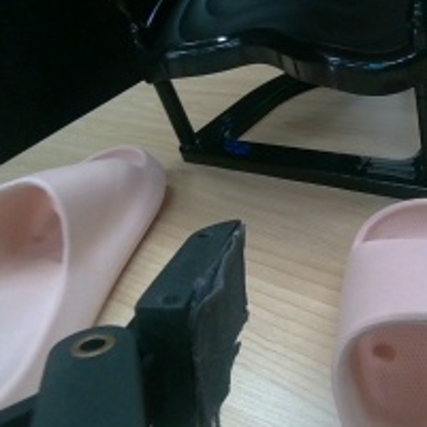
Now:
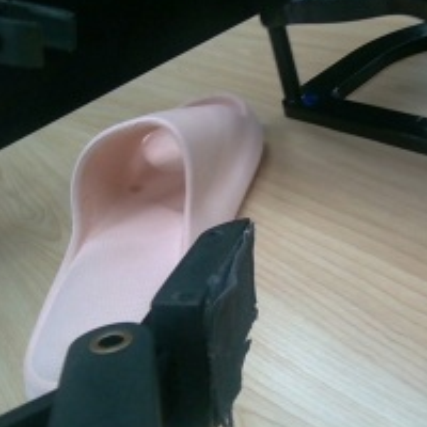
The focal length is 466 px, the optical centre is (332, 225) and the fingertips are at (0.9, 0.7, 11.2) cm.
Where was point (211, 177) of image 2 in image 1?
[96, 228]
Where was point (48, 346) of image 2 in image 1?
out of view
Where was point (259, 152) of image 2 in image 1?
[160, 196]
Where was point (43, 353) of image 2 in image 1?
out of view
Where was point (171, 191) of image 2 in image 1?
[55, 244]
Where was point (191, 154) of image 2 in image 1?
[68, 210]
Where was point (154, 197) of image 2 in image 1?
[49, 249]
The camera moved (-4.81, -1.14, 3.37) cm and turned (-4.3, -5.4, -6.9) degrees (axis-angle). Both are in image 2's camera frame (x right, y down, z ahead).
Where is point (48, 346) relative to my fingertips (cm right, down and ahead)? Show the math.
In image 1: out of view, so can't triangulate
Estimated depth: about 23.8 cm
Right of the camera: about -14.7 cm
Down from the camera: about 6.3 cm
From the fingertips = (right, down, depth) - fingertips = (-14.7, 6.3, 23.8) - (0.9, 0.7, 11.2) = (-15.6, 5.6, 12.6) cm
If I closed now, would that point be between the fingertips? no
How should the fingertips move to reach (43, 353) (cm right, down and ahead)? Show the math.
In image 1: out of view, so can't triangulate
Estimated depth: about 23.6 cm
Right of the camera: about -14.8 cm
Down from the camera: about 6.5 cm
From the fingertips = (right, down, depth) - fingertips = (-14.8, 6.5, 23.6) - (0.9, 0.7, 11.2) = (-15.7, 5.8, 12.4) cm
If I closed now, would that point be between the fingertips? no
